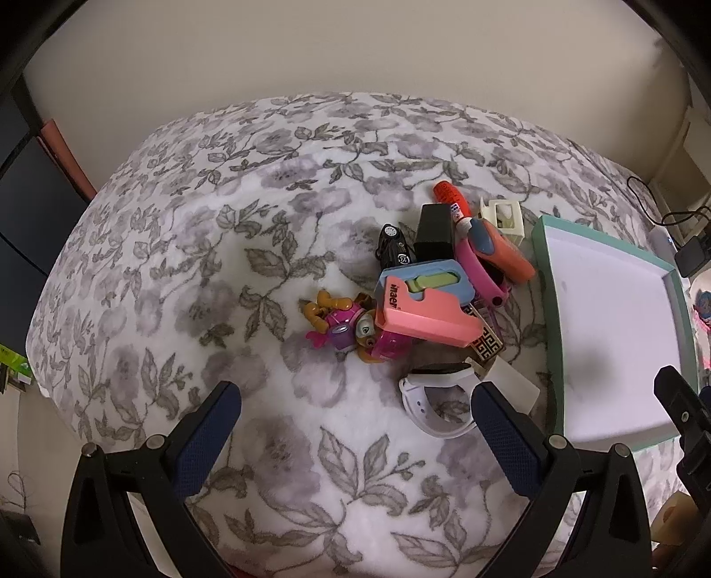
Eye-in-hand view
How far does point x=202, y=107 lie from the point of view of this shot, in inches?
18.8 inches
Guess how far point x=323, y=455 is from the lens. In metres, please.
0.176 metres
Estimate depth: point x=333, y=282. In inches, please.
9.3 inches
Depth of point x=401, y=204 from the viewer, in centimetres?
26.9 centimetres
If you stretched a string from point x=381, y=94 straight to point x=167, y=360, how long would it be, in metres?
0.541 metres
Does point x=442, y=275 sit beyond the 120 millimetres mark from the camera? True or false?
true
